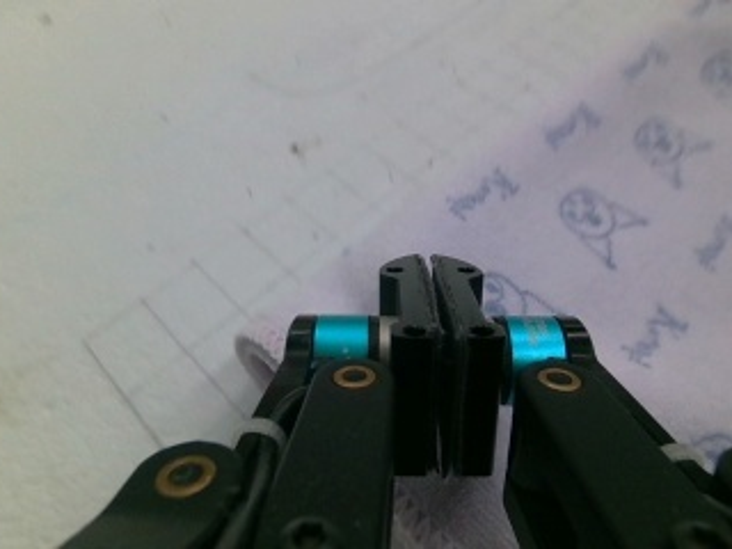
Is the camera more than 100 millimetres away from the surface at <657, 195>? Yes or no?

Yes

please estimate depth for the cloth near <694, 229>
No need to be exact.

174 millimetres

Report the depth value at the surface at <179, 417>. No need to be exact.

135 millimetres

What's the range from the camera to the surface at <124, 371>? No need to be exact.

142 millimetres

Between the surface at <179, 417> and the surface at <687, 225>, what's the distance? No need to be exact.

180 millimetres

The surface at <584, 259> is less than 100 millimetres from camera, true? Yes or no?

No

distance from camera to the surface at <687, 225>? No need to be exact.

175 millimetres

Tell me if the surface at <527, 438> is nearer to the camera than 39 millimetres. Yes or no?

No

